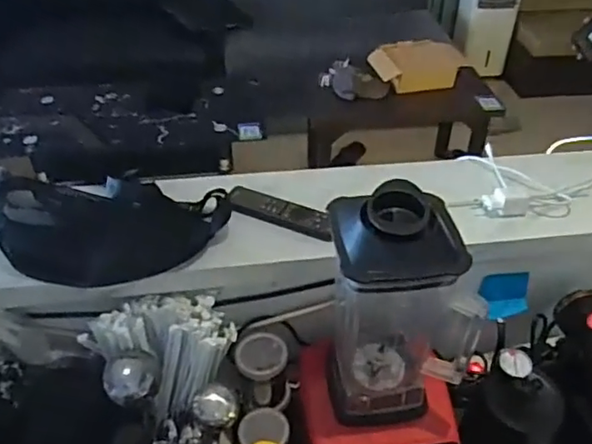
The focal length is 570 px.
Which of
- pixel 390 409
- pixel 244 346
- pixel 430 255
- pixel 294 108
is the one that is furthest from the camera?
pixel 294 108

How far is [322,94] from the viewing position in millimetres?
2221

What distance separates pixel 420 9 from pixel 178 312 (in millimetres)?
2391

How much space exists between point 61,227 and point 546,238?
0.67 meters

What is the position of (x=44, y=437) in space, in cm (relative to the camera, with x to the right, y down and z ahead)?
(-32.0, 27.6, 76.1)

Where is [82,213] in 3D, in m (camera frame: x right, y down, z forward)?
(-0.284, -0.011, 0.791)

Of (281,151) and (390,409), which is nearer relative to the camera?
(390,409)

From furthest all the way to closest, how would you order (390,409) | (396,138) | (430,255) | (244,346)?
(396,138), (244,346), (390,409), (430,255)

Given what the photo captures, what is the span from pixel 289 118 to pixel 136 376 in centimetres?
181.6

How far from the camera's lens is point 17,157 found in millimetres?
2098

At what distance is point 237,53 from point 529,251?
80.21 inches

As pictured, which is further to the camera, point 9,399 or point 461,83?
point 461,83

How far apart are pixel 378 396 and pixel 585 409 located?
0.30 metres

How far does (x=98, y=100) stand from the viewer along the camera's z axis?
226.8 cm

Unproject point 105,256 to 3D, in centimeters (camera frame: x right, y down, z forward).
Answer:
(-24.2, 4.4, 75.1)

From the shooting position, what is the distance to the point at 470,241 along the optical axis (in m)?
0.81

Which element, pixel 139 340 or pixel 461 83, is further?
pixel 461 83

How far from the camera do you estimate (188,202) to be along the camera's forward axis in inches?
31.98

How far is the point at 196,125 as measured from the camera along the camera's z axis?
7.027 ft

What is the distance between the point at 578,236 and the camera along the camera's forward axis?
0.81 m

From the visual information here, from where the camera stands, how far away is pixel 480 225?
807 millimetres

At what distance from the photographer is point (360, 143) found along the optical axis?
8.871 feet

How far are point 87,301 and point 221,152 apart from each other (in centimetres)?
150.4
